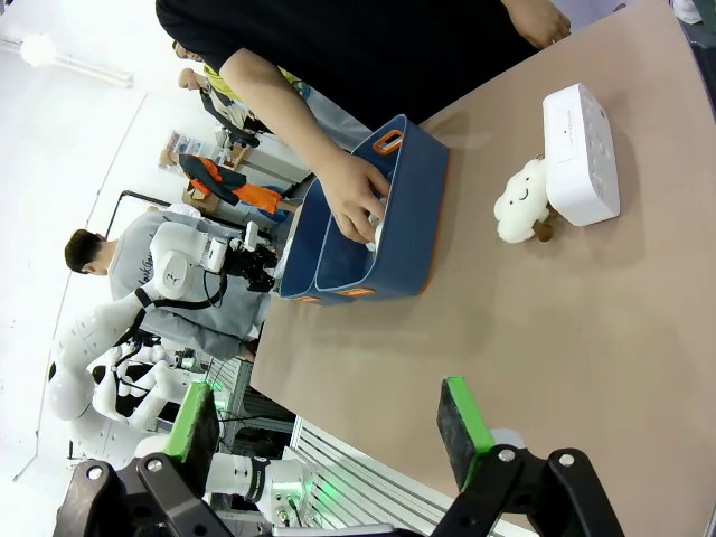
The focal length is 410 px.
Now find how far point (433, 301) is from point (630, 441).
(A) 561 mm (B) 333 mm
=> B
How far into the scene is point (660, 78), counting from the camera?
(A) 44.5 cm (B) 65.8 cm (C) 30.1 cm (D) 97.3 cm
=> C
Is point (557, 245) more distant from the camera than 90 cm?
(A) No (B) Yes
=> A
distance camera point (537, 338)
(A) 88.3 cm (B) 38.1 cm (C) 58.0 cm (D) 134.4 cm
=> B
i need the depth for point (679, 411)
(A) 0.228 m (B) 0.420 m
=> A
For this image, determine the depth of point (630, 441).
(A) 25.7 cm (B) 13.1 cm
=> A
